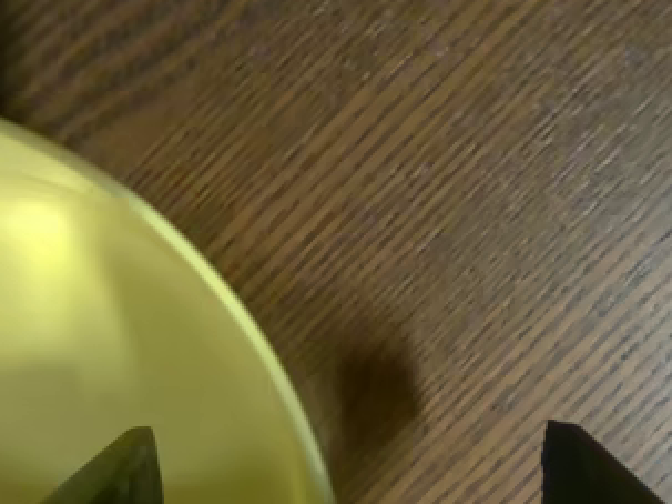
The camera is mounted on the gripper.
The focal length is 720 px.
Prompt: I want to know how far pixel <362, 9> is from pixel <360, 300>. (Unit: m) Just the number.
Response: 0.050

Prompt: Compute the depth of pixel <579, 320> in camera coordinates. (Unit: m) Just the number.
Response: 0.123

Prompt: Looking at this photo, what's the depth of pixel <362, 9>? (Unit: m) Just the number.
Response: 0.123

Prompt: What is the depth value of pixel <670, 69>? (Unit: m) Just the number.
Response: 0.121

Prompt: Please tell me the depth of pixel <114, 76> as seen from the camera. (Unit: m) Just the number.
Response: 0.126

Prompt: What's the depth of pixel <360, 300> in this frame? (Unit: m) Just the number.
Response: 0.125

